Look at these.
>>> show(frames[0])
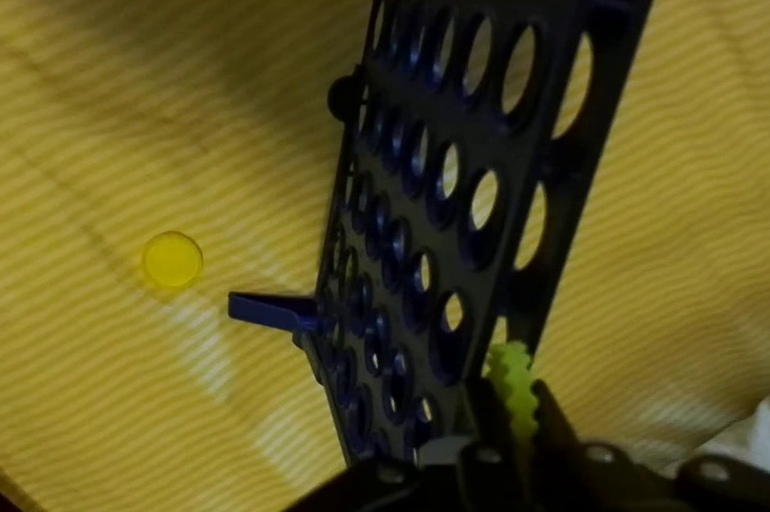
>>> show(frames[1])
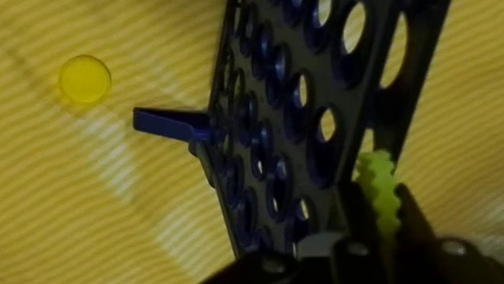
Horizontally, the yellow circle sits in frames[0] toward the left.
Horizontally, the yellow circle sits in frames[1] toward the left.
